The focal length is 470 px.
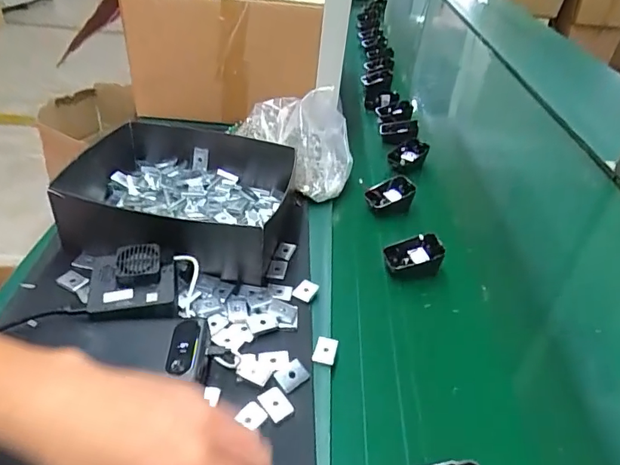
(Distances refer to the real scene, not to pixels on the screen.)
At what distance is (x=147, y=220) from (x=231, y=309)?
124 mm

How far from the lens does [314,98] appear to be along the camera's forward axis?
2.182 ft

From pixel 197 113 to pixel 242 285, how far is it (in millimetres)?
606

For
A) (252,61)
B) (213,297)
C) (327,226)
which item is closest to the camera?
(213,297)

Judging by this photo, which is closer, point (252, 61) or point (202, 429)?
point (202, 429)

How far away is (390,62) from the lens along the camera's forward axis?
1140 millimetres

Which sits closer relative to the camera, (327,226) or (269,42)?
(327,226)

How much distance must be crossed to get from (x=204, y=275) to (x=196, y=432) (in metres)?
0.27

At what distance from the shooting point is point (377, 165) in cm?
79.0

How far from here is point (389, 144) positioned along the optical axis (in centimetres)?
83.1

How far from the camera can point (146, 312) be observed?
1.413 ft

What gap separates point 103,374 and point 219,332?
0.18 metres

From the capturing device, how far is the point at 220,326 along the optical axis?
1.516 ft

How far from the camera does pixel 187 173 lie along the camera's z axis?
62.5 cm

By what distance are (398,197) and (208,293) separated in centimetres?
31.8

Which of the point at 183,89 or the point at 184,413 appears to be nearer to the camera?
the point at 184,413

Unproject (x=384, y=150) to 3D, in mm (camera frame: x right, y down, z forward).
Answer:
(129, -140, 810)

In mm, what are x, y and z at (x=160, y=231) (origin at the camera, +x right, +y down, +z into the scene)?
(-153, -2, 482)

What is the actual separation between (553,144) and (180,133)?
2.299 feet

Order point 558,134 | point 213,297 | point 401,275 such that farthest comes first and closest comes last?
point 558,134 > point 401,275 > point 213,297

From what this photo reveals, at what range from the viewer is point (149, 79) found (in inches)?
38.48

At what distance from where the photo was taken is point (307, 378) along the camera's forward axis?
422mm

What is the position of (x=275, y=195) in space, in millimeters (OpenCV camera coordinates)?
(-46, -49, 623)
